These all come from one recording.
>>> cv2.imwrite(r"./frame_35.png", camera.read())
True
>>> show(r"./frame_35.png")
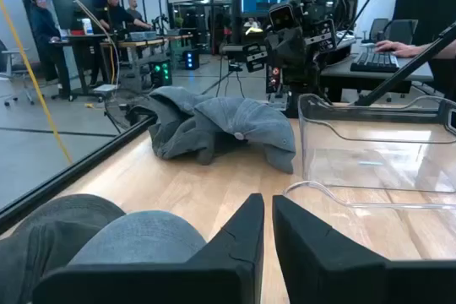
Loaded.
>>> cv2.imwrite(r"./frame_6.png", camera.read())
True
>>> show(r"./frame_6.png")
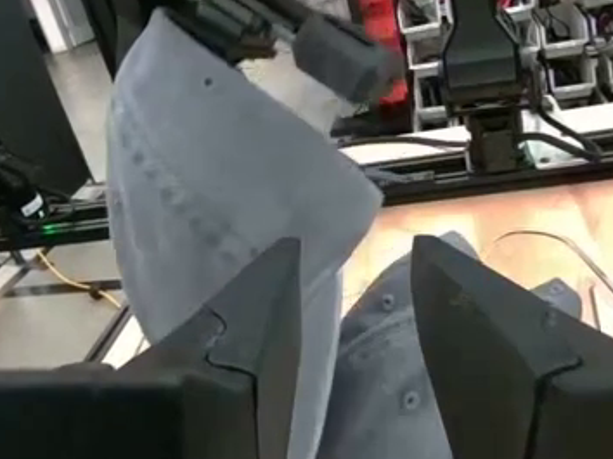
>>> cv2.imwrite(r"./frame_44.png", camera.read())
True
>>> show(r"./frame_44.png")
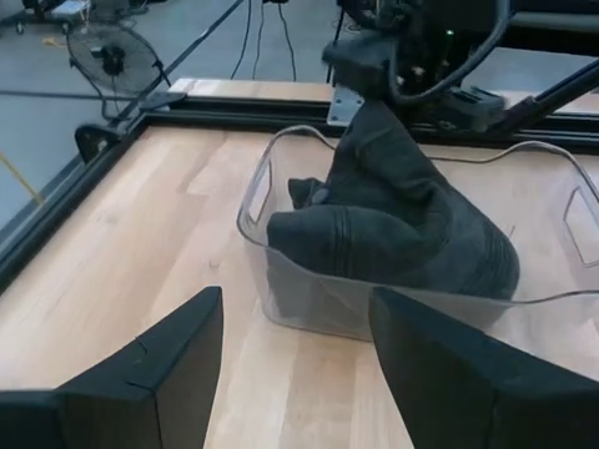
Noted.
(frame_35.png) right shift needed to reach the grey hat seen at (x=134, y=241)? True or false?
False.

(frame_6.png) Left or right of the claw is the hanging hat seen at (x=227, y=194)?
Going by the photo, left.

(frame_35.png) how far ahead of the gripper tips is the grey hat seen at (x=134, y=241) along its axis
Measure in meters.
That'd be 0.096 metres.

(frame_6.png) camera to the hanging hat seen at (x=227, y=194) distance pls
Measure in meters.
Maybe 0.194 metres.

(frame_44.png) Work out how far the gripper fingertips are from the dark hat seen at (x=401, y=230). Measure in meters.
That's about 0.200 metres.

